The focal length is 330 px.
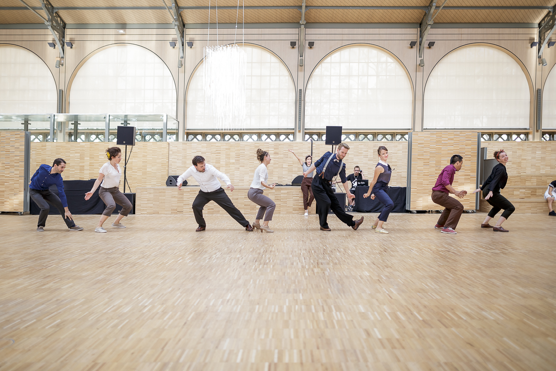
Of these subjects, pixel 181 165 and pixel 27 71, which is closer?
pixel 181 165

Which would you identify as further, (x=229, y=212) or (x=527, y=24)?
(x=527, y=24)

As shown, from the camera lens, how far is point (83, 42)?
15070 mm

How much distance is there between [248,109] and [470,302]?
44.4 ft

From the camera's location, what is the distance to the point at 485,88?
47.2 ft

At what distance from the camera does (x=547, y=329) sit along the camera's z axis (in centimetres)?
170

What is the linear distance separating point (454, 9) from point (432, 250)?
45.3 feet

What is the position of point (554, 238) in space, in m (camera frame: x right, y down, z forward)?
(4.09, 0.78, 4.83)

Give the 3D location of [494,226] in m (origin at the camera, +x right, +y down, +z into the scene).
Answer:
(3.93, 0.74, 5.93)

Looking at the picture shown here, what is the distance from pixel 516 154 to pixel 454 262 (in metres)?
10.3

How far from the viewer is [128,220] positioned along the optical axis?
7332 mm

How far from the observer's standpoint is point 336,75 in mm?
14602

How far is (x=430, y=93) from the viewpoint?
14.4 meters

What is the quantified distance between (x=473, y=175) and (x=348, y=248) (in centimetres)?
698

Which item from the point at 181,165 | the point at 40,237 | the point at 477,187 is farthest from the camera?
the point at 181,165

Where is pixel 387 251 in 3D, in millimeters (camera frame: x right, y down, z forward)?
(1269, 764, 3768)

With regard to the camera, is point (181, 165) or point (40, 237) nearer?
point (40, 237)

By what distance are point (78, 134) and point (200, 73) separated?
6.10 meters

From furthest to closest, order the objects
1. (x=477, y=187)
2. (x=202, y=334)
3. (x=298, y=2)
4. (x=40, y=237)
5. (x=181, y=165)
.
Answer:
(x=298, y=2) > (x=181, y=165) > (x=477, y=187) > (x=40, y=237) > (x=202, y=334)

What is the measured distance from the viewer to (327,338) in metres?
1.58

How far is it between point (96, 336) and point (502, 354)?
1864 millimetres

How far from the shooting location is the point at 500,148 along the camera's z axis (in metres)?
11.2

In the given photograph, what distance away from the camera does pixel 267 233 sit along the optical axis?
5.27 meters
